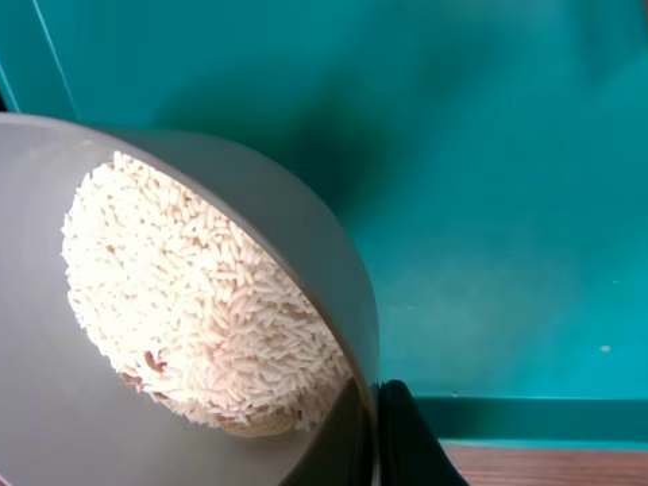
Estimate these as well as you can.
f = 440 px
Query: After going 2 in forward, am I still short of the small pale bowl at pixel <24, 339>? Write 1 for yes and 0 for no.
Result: 0
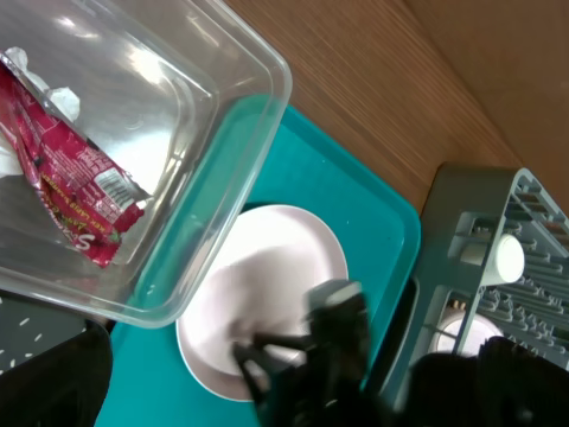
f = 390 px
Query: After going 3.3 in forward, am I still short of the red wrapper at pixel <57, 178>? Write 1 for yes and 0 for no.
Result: 1
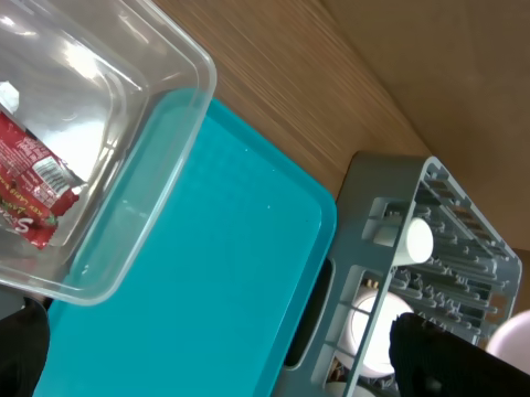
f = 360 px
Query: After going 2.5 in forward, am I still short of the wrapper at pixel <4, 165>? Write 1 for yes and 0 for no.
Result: 1
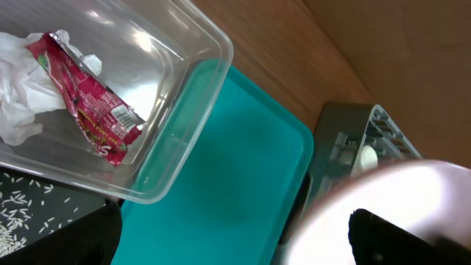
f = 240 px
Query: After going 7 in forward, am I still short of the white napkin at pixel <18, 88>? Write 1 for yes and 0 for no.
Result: 0
